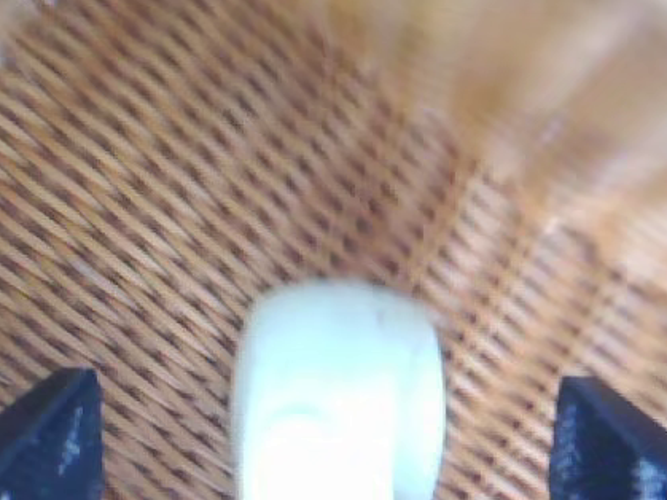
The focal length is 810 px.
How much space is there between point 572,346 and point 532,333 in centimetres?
1.4

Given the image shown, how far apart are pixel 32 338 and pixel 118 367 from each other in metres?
0.031

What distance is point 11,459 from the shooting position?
0.091m

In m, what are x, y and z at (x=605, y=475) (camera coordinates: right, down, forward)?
(0.034, 0.028, 0.104)

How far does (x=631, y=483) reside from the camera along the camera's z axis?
0.097 metres

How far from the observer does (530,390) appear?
0.277m

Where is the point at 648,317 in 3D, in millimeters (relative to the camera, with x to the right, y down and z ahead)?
(109, 23, 286)

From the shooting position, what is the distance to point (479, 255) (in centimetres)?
28.5

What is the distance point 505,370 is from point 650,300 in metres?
0.057

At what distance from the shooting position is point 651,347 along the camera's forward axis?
0.284m

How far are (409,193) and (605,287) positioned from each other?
7.5 cm

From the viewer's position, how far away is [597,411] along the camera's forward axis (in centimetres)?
10.6

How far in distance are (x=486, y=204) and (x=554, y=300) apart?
0.041 metres

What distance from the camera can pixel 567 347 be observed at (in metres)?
0.283

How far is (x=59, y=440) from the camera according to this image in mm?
104

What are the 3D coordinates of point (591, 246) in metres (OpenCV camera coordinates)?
(0.090, -0.001, 0.286)

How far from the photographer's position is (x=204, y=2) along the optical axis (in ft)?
0.980
